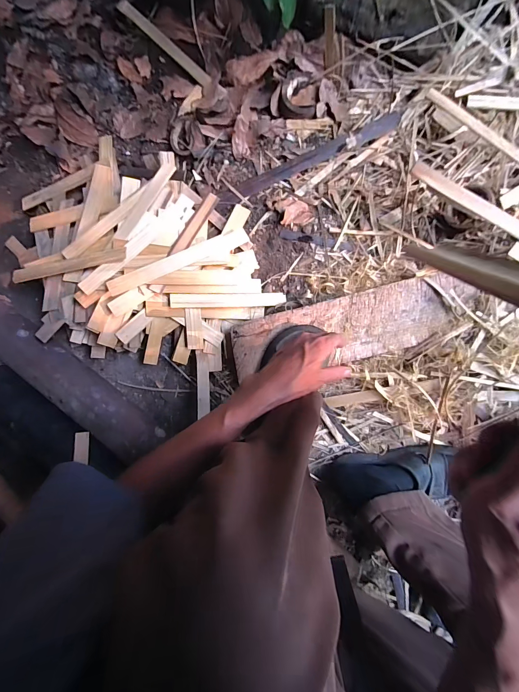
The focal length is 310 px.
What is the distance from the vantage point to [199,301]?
580 millimetres

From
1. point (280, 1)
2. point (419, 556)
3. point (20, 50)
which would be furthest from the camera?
point (20, 50)

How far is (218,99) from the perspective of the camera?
0.623 meters

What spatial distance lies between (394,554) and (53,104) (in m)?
1.067

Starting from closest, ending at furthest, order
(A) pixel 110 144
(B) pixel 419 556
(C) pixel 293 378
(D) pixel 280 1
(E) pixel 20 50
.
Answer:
(C) pixel 293 378
(B) pixel 419 556
(D) pixel 280 1
(A) pixel 110 144
(E) pixel 20 50

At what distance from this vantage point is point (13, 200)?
674 millimetres

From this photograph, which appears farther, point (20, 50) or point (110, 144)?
point (20, 50)

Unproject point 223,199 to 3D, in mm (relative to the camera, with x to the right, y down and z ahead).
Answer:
(-72, -294, 618)

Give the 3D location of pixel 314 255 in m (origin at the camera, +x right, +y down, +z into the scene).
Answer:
(0.108, -0.178, 0.601)

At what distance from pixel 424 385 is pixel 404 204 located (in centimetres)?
33.3

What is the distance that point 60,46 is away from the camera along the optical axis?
669mm

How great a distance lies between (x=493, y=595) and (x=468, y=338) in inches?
17.04

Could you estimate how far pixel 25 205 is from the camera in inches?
25.47

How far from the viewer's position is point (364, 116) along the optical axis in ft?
1.962

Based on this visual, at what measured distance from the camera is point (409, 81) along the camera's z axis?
22.69 inches

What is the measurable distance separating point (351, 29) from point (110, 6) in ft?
1.685

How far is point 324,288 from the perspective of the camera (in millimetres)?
596

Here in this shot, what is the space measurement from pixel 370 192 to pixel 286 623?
0.622 m

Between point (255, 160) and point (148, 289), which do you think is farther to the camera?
point (255, 160)

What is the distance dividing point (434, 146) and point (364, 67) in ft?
0.672

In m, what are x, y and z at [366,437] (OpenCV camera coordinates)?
(0.215, 0.184, 0.619)

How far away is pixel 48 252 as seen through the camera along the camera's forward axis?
0.582 metres

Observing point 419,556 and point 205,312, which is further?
point 205,312
